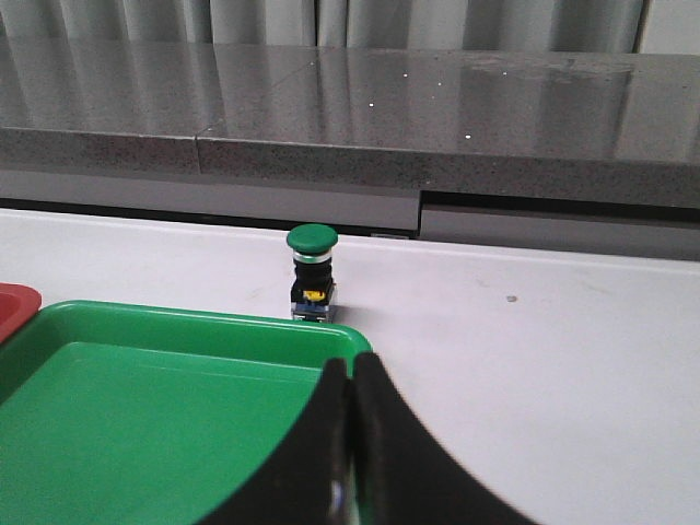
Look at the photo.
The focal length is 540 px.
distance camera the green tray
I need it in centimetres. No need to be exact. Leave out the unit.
35
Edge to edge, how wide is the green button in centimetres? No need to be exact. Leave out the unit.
4
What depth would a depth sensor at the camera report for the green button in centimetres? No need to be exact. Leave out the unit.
39
